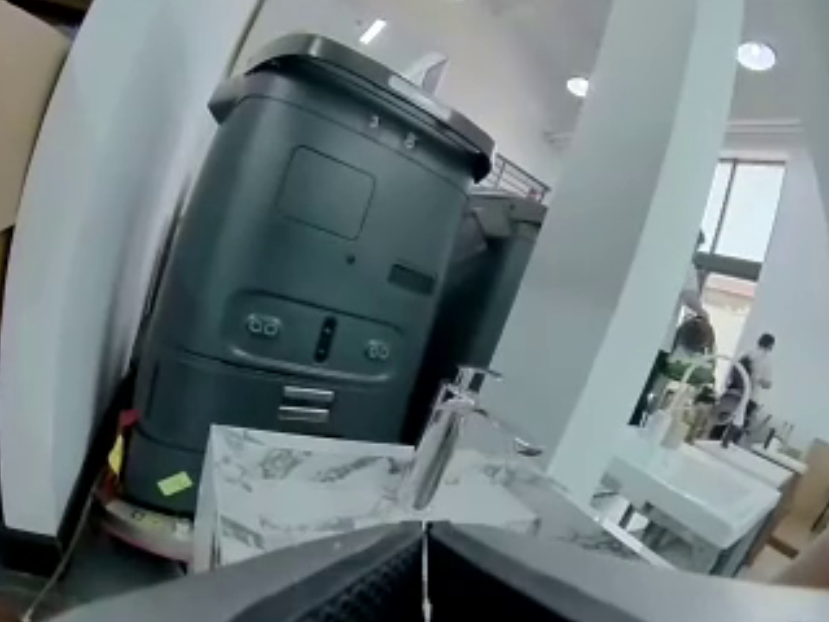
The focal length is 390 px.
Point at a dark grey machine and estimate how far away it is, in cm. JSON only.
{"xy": [319, 270], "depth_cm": 67.0}
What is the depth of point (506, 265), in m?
1.073
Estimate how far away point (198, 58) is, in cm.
74.3
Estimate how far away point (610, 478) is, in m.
0.806
